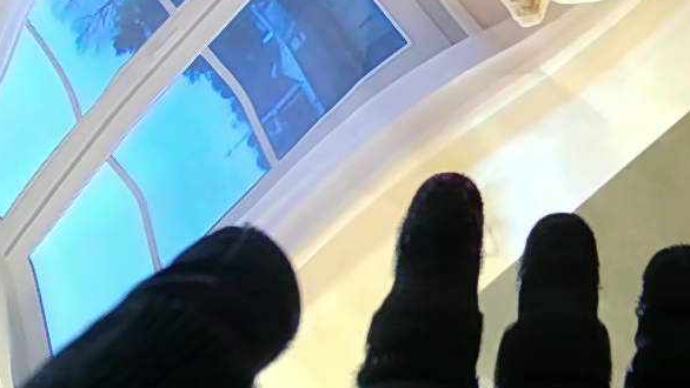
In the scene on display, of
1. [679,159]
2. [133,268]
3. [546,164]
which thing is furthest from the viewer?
[133,268]

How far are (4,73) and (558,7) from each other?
87.0cm

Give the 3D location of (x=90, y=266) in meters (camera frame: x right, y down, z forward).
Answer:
(-0.327, 0.100, 0.966)

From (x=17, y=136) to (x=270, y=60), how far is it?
0.469m

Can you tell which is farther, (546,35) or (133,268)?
(133,268)

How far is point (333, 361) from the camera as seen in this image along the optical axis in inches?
28.68

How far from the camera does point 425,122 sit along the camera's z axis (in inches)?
28.72

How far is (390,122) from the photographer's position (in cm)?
74.1

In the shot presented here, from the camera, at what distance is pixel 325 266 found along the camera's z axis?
2.478ft

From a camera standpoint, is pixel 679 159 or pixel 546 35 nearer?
pixel 679 159

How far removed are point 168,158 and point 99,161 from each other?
0.127 meters

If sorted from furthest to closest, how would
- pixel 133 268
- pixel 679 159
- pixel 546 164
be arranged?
pixel 133 268, pixel 546 164, pixel 679 159

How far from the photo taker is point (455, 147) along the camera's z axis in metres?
0.731

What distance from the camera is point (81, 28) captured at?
1067mm

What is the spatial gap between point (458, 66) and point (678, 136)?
0.497 meters

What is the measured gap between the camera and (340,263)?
0.749 m

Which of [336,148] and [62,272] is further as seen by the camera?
[62,272]

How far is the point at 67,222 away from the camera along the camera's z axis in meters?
1.010

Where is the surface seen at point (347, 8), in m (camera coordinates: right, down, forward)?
(0.009, -0.221, 0.810)

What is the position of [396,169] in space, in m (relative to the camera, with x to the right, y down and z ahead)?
(0.060, -0.027, 0.736)

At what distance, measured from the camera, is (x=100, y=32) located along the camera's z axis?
1043 mm

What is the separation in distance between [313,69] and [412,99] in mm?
143

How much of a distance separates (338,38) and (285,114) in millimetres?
112
